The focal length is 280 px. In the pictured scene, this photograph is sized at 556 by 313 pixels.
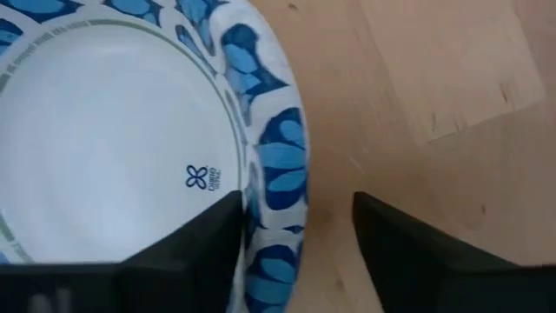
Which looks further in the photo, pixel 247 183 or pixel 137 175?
pixel 137 175

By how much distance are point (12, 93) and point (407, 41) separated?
17.0cm

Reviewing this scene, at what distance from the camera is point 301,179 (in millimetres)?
75

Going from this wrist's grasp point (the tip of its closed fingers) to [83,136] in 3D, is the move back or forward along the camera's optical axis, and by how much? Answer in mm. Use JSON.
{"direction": "forward", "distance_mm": 20}

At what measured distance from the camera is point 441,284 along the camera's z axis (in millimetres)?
59

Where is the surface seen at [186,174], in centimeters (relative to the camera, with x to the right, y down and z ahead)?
(-4.0, 0.8, 12.4)

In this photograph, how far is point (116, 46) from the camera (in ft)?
0.398

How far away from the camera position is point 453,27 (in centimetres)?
9.9

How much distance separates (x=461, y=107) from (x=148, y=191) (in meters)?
0.134

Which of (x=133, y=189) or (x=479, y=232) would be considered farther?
(x=133, y=189)

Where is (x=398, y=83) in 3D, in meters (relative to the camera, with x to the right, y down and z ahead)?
(0.046, -0.027, 0.105)

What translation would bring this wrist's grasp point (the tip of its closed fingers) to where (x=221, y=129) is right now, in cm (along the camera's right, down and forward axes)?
(-3.3, -2.9, 0.7)

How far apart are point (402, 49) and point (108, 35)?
0.121 metres

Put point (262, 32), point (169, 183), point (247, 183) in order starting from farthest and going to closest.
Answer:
point (169, 183), point (247, 183), point (262, 32)

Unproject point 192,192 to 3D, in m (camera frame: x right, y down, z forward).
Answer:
(-0.037, 0.016, 0.124)

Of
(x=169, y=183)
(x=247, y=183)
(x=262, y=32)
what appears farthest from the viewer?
(x=169, y=183)

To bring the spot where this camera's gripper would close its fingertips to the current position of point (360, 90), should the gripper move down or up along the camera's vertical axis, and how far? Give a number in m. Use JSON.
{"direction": "up", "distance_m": 0.044}

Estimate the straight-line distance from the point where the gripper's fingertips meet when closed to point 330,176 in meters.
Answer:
0.017

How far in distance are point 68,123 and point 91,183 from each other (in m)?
0.029

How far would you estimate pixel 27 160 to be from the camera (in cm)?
12.9

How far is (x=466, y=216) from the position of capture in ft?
0.349

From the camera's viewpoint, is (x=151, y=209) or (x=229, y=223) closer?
(x=229, y=223)

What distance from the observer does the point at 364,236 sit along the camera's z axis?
0.095 meters

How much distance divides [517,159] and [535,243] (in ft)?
0.105

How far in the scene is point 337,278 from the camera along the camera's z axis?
0.119 meters

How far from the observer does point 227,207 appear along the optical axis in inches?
3.32

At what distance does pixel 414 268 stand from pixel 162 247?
2.35 inches
